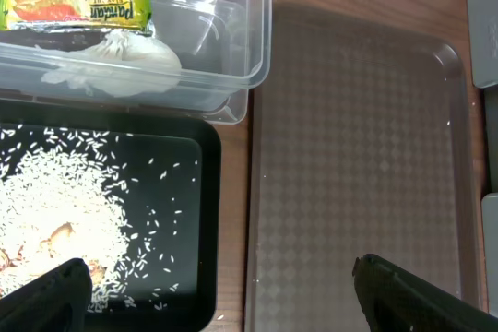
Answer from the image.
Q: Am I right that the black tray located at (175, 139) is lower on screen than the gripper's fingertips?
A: no
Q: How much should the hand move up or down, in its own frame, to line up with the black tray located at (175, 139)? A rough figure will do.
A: 4 cm down
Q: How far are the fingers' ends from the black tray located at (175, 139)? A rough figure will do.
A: about 22 cm
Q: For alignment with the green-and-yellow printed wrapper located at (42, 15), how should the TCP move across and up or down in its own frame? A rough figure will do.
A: 16 cm left and 8 cm up
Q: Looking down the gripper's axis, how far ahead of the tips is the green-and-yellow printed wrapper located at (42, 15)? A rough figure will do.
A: about 23 cm
